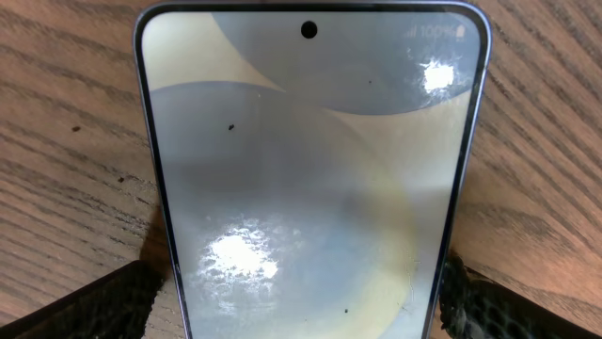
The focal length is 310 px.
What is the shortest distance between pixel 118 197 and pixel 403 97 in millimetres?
84

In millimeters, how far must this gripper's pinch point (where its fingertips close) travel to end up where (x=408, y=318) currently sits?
38

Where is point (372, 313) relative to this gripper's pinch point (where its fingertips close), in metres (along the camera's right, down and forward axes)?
(0.023, 0.012, 0.001)

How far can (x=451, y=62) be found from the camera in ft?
0.231

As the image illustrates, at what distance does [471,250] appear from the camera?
0.094m

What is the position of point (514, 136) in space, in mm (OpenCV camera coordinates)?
(58, -9, 82)

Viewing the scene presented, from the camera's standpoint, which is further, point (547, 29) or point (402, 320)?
point (402, 320)

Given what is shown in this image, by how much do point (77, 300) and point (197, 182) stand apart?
36 millimetres

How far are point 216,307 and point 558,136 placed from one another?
0.364 feet

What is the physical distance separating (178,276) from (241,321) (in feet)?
0.082

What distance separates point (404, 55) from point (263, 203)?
0.166 feet

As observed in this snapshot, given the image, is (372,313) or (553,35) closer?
(553,35)

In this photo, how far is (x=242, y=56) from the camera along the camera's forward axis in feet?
0.228

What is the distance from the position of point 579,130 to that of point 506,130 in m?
0.020

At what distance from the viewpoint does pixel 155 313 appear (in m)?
0.106

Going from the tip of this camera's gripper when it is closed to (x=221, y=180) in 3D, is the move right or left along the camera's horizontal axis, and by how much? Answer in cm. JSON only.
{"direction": "left", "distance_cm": 2.0}

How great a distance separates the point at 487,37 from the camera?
70mm

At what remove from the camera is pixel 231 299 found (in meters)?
0.095

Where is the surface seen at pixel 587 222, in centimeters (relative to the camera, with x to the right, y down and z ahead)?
(8.6, 1.6, 9.1)

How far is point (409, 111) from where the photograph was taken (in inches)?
2.92

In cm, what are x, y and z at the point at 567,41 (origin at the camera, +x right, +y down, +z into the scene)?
(6.4, -3.1, 7.3)

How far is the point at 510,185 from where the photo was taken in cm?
8.6

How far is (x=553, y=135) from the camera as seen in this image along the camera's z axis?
0.082 m
